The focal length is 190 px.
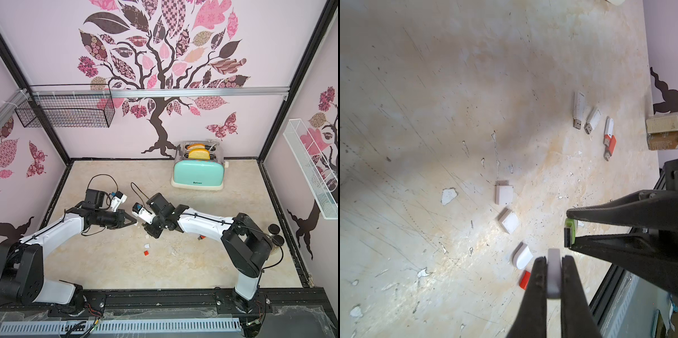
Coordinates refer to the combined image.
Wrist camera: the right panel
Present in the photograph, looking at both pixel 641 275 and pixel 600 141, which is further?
pixel 600 141

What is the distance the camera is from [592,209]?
5.08 inches

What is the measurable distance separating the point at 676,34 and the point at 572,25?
481mm

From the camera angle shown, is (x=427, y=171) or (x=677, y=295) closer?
(x=677, y=295)

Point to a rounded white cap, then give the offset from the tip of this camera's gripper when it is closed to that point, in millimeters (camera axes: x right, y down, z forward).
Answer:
(522, 256), offset (-5, 41, 114)

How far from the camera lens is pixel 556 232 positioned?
0.252 m

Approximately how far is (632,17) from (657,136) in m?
0.307

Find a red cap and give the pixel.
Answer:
[525,280]

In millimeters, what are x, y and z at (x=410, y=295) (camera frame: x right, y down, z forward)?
(-68, 85, 159)

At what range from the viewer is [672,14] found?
0.450 metres

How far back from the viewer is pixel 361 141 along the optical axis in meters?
0.142

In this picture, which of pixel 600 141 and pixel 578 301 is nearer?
pixel 578 301

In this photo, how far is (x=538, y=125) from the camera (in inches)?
9.04

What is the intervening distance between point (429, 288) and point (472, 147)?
109mm

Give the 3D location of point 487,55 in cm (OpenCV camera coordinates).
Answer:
(-1.9, -10.4, 18.9)

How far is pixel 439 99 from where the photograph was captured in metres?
0.166

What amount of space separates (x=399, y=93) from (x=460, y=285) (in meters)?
0.150

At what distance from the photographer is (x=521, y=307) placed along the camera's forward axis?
0.066 m

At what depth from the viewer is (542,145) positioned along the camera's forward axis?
0.769 ft

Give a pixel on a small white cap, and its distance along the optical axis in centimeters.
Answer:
[554, 275], 8.2 centimeters
